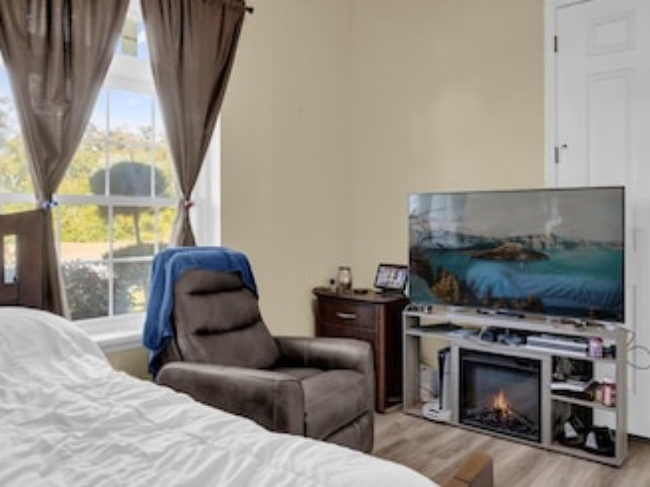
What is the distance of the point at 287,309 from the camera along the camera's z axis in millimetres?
3760

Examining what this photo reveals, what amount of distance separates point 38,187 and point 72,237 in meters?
0.37

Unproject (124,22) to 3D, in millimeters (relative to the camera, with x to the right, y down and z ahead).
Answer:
(-1021, -1119, 2784)

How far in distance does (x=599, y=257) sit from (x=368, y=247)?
163 centimetres

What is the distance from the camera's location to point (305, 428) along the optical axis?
2.32 m

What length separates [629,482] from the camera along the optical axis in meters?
2.70

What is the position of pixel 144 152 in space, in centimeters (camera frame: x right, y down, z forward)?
(-100, -50, 304)

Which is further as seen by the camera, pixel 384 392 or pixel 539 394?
pixel 384 392

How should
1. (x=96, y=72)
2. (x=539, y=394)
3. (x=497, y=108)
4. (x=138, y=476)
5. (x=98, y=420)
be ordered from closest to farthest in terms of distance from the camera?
(x=138, y=476), (x=98, y=420), (x=96, y=72), (x=539, y=394), (x=497, y=108)

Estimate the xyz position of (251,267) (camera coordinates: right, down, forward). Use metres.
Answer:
(-0.44, 0.13, 3.33)

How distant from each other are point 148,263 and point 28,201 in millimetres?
743

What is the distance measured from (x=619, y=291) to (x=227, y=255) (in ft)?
6.39

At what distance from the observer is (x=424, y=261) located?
137 inches

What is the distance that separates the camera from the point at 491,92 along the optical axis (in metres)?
3.61

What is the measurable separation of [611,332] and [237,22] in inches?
103

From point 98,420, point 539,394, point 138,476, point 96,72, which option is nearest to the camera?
point 138,476

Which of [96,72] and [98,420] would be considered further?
[96,72]

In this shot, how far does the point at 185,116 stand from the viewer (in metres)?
3.03

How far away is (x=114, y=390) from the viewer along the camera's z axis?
1.73 meters

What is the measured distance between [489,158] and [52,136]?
253 cm

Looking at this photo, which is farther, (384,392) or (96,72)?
(384,392)

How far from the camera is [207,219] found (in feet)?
11.0

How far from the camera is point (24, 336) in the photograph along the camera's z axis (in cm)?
192
